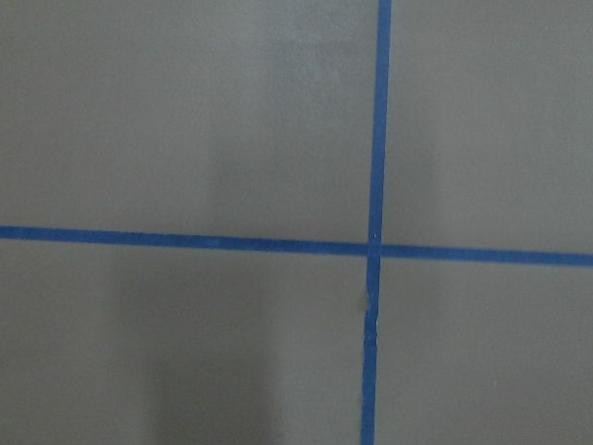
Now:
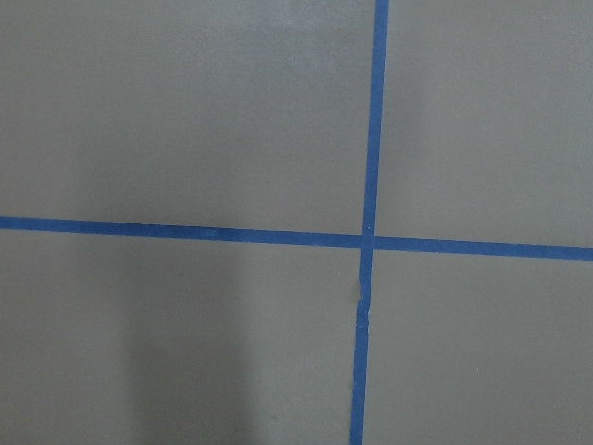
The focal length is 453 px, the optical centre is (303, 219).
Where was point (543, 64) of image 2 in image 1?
[546, 72]
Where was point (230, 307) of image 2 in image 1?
[234, 318]
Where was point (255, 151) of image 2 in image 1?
[260, 160]
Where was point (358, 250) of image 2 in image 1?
[365, 258]
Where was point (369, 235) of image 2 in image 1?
[375, 243]
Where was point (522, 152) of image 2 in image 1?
[529, 158]
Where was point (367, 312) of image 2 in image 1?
[375, 323]
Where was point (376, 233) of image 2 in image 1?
[383, 241]
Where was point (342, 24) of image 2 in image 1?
[345, 37]
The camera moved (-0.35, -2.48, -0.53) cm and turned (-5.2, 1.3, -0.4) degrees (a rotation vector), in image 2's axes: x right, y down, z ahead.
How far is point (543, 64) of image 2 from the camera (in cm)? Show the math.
Match in image 1: (546, 72)
Lens distortion: small
With the camera's turn undone = (546, 72) rotated by (5.2, -1.3, 0.4) degrees = (542, 29)
Shift in y = 29 - 64 = -35 px
Pixels from centre = 29 - 219 = -190 px
Depth = (focal length * move down - pixels from centre * move ahead) / shift = (453 * (-2.48) - (-190) * (-0.53)) / (-35) = (-1123.44 - 100.7) / (-35) = -1224.14 / (-35) = 35.0 cm
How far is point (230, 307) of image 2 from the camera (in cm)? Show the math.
Match in image 1: (234, 318)
Lens distortion: small
With the camera's turn undone = (234, 318) rotated by (5.2, -1.3, 0.4) degrees = (224, 275)
Shift in y = 275 - 307 = -32 px
Pixels from centre = 275 - 219 = 56 px
Depth = (focal length * move down - pixels from centre * move ahead) / shift = (453 * (-2.48) - 56 * (-0.53)) / (-32) = (-1123.44 - (-29.68)) / (-32) = -1093.76 / (-32) = 34.2 cm
